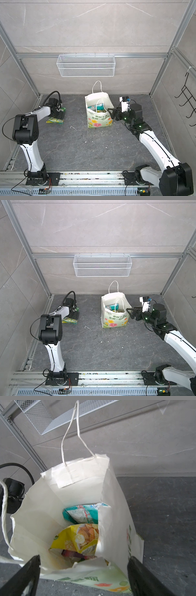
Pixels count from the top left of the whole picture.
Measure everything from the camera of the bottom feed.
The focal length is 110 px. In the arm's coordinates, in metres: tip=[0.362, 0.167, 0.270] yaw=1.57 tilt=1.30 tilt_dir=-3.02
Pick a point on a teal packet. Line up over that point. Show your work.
Teal packet: pixel (81, 513)
Spot straight below the gripper: (83, 561)
Offset right in the picture ≈ -0.058 m
Offset up in the picture ≈ 0.160 m
Picture right, in the arm's axes = (cos(yaw), sin(yaw)) = (cos(1.57), sin(1.57)) = (0.001, 1.000)
Picture up, in the arm's axes = (-sin(yaw), cos(yaw)) = (-1.000, 0.001)
Move = offset right × picture right + offset up × picture up = -0.058 × (0.001, 1.000) + 0.160 × (-1.000, 0.001) = (-0.160, -0.058) m
Goal = tip + move = (0.362, 0.167) + (-0.160, -0.058) = (0.202, 0.109) m
Distance to move = √((-0.160)² + (-0.058)²) = 0.170 m
Lined up before the move (within 0.02 m)? 0.170 ≥ 0.02, so no
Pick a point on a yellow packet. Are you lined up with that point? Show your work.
Yellow packet: pixel (78, 539)
Spot straight below the gripper: (83, 561)
Offset right in the picture ≈ -0.045 m
Offset up in the picture ≈ 0.067 m
Picture right, in the arm's axes = (cos(yaw), sin(yaw)) = (cos(1.57), sin(1.57)) = (0.001, 1.000)
Picture up, in the arm's axes = (-sin(yaw), cos(yaw)) = (-1.000, 0.001)
Move = offset right × picture right + offset up × picture up = -0.045 × (0.001, 1.000) + 0.067 × (-1.000, 0.001) = (-0.067, -0.045) m
Goal = tip + move = (0.362, 0.167) + (-0.067, -0.045) = (0.295, 0.122) m
Distance to move = √((-0.067)² + (-0.045)²) = 0.081 m
Lined up (within 0.02 m)? 0.081 ≥ 0.02, so no
